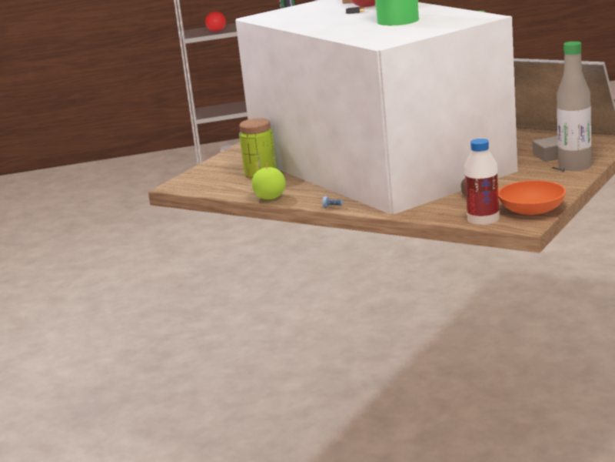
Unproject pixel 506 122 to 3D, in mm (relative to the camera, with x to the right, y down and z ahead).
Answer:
(364, -197, 2127)

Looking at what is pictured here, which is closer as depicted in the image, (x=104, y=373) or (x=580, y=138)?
(x=580, y=138)

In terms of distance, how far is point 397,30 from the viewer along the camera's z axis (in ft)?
6.761

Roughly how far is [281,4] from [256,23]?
1.794 meters

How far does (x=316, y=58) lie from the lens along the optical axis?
2093mm

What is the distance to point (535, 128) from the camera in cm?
240.1

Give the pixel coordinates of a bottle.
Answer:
(481,184)

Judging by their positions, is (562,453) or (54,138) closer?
(562,453)

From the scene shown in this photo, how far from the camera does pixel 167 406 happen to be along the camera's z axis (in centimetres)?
278.2

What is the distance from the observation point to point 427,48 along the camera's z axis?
1981mm

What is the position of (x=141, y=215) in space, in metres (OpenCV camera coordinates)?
(-0.578, -0.055, 4.057)

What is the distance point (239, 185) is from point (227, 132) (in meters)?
2.543

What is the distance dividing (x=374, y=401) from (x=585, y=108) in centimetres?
92.8

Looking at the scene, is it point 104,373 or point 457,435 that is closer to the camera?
point 457,435

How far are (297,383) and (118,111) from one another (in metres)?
2.154

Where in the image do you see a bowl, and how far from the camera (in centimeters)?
(532, 196), 202.0 centimeters

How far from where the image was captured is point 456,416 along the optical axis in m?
2.610

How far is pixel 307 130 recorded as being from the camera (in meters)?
2.189

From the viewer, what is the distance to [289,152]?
2.272 m
